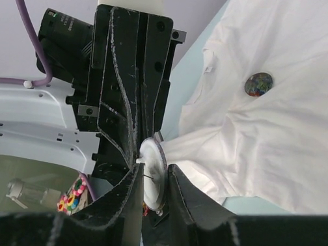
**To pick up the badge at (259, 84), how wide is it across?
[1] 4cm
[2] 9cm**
[1] 4cm

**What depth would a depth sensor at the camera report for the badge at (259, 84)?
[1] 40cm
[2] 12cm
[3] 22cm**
[1] 40cm

